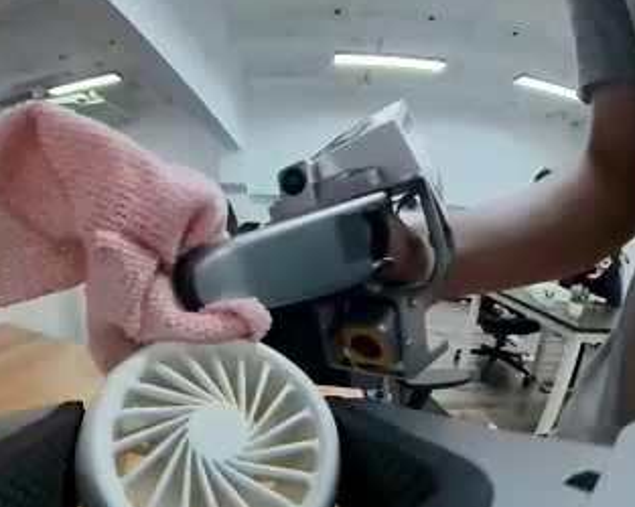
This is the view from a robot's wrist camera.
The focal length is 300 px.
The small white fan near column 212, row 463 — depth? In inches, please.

3.0

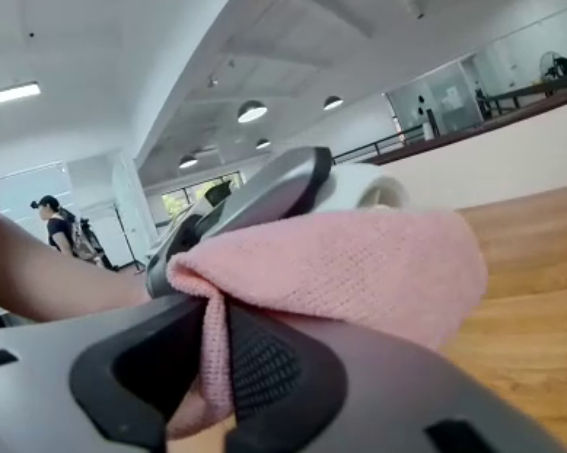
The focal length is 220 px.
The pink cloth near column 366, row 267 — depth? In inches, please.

3.9

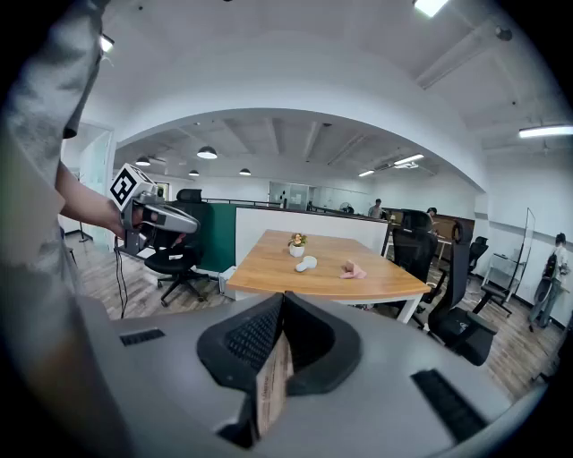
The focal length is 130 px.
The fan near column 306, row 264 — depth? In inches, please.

26.0

